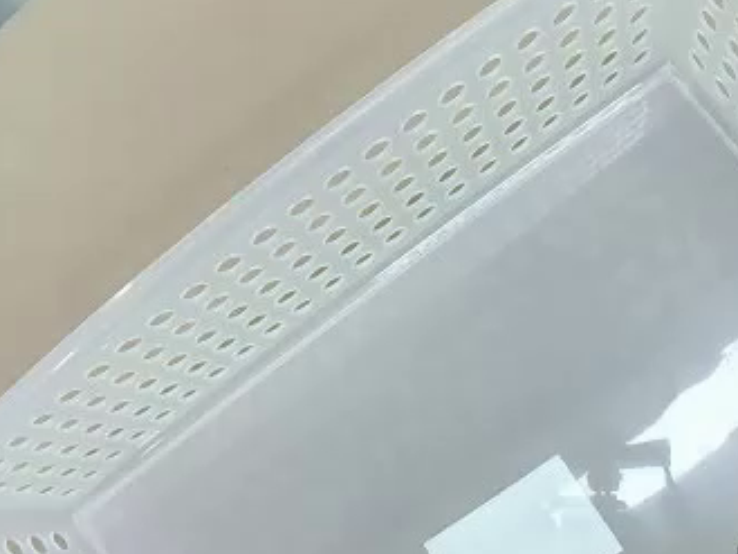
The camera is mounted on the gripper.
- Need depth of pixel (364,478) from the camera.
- About 24.9 cm.
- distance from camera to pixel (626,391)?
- About 23.1 cm.
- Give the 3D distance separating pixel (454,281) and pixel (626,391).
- About 6.3 cm.
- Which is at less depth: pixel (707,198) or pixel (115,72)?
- Pixel (707,198).
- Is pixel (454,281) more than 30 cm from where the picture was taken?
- Nope.
